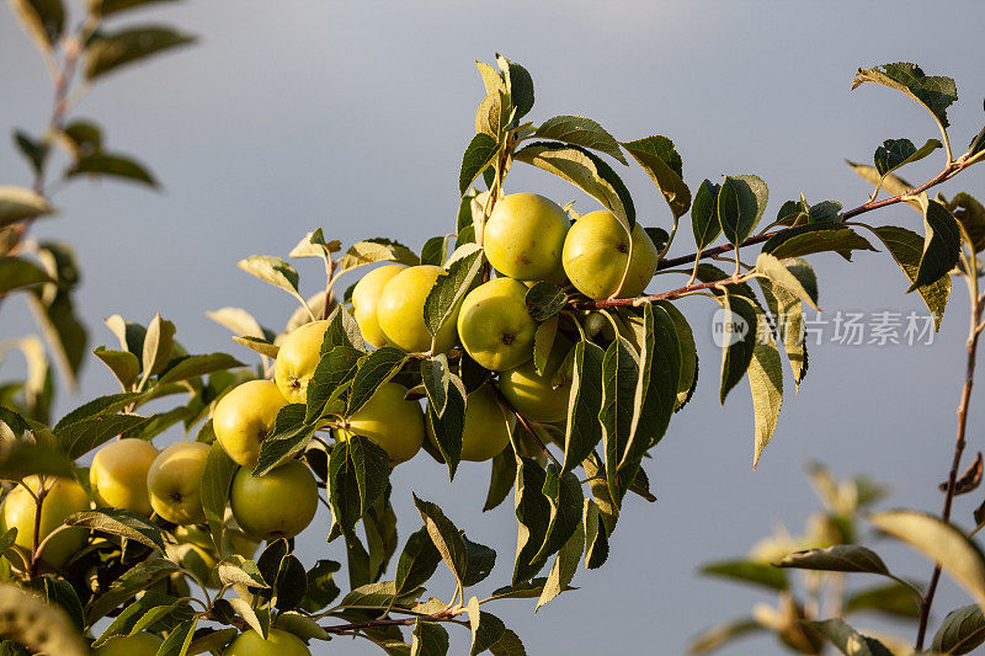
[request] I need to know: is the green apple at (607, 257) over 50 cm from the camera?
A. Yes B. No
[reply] A.
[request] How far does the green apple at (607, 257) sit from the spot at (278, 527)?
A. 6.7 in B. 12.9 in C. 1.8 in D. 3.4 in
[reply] B.
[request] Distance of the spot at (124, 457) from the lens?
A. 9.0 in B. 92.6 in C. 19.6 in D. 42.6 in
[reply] D.
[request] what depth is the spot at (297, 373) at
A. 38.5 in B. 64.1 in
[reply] A.
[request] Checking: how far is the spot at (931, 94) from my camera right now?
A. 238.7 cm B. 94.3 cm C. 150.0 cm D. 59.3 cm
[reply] B.
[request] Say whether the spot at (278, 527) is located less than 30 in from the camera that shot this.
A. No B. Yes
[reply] A.
